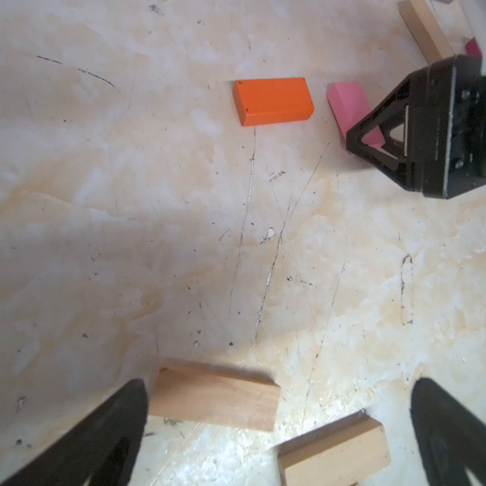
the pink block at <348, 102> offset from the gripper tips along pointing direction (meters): 0.199
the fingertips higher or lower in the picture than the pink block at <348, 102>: lower
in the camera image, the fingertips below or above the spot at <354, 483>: above
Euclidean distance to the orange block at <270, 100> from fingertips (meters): 0.192
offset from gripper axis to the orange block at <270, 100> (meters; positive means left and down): 0.006, -0.083
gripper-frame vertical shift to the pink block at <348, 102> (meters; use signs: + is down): -0.081
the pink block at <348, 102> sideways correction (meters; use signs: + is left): -0.061
